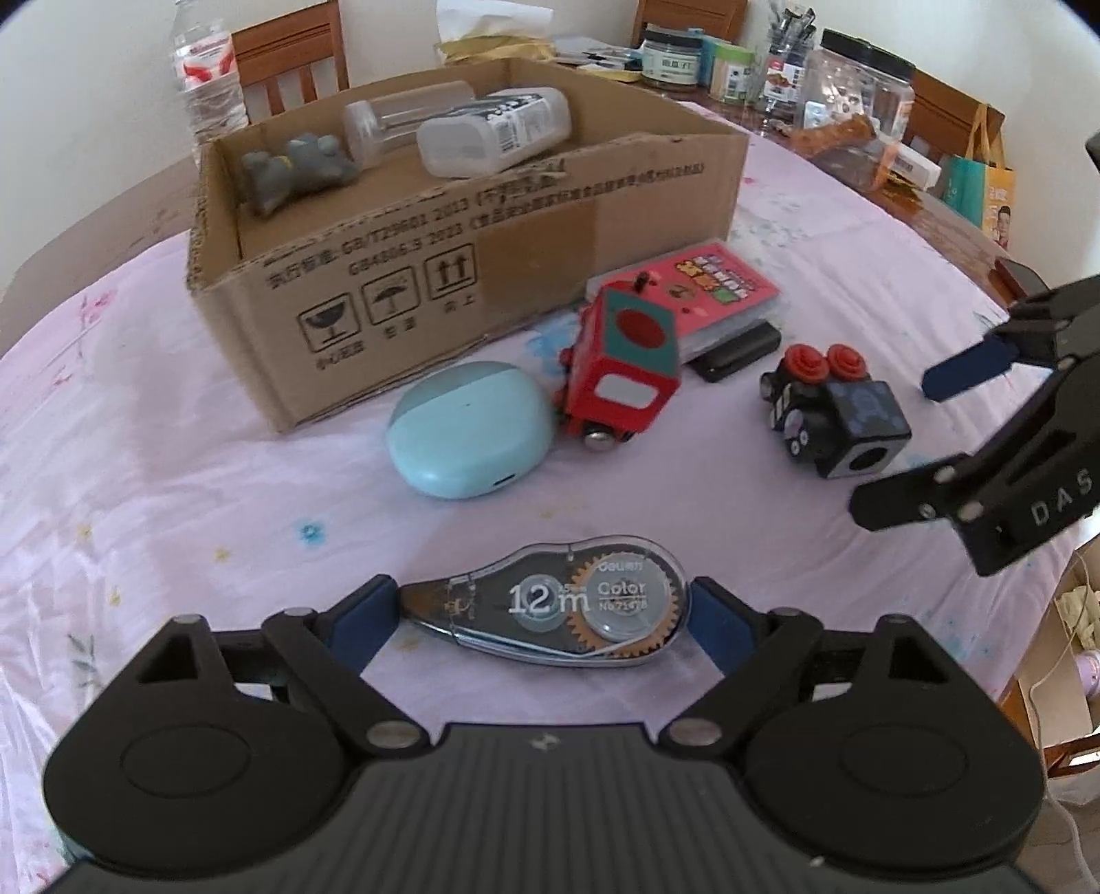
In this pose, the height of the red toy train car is 5.0 cm.
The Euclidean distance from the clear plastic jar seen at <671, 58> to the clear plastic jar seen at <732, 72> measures 7.4 cm.
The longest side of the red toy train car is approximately 5.3 cm.
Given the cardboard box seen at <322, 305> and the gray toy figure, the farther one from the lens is the gray toy figure.
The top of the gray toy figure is 4.8 cm above the table.
